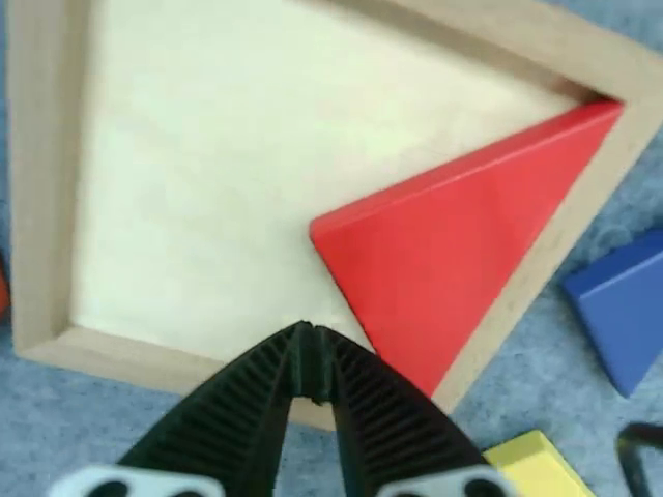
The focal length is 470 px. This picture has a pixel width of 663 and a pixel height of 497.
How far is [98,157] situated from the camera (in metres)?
0.107

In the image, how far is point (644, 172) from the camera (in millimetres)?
111

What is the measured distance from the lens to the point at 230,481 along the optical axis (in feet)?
0.252

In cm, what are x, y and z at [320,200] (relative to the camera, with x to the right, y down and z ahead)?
(-0.6, -1.2, 11.2)

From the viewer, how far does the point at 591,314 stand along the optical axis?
11.8 cm

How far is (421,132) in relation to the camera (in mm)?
103

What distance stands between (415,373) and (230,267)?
0.059 meters

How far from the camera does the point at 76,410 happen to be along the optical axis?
5.98 inches

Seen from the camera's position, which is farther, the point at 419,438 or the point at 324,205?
the point at 324,205

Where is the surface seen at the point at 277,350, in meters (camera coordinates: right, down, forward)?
(-0.016, 0.024, 0.108)

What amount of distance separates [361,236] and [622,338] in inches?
2.95

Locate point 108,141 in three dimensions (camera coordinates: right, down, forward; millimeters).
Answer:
(-53, -24, 105)

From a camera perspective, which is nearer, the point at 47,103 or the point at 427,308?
the point at 47,103

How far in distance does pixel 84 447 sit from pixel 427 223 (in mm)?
142

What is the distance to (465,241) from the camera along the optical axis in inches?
4.32

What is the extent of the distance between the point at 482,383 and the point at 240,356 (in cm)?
8.0

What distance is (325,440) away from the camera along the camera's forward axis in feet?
0.520

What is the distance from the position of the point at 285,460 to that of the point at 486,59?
141mm

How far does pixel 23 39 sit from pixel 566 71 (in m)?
0.105

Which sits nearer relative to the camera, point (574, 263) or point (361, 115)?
point (361, 115)

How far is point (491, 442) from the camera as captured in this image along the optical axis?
0.159 metres
